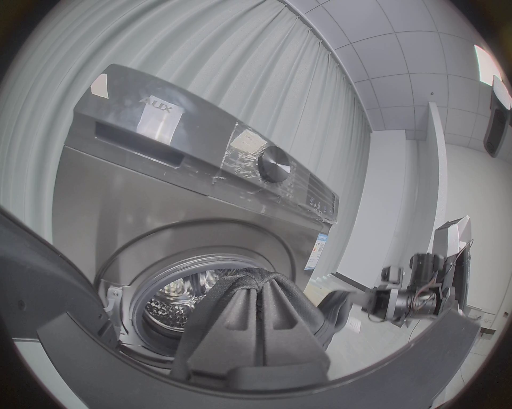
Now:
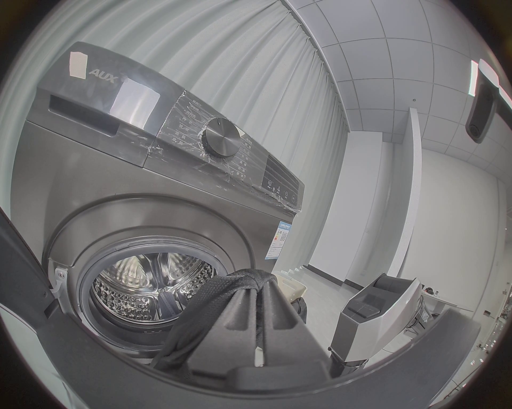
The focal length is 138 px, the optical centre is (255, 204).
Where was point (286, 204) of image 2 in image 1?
[325, 218]
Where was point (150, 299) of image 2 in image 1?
[186, 307]
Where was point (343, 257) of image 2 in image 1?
[371, 263]
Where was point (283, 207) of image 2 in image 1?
[322, 220]
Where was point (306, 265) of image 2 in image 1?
[334, 272]
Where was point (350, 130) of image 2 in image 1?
[372, 130]
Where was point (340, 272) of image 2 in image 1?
[369, 280]
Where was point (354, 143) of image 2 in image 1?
[378, 144]
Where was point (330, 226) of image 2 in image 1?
[358, 231]
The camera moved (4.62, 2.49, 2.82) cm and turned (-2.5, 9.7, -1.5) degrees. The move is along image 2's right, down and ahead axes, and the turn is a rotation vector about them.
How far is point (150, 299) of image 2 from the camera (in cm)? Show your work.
In image 1: (186, 307)
Lens distortion: too large to triangulate
Estimated depth ≈ 41.4 cm
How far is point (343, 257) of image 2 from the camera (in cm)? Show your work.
In image 1: (371, 263)
Lens distortion: too large to triangulate
Estimated depth ≈ 201.0 cm
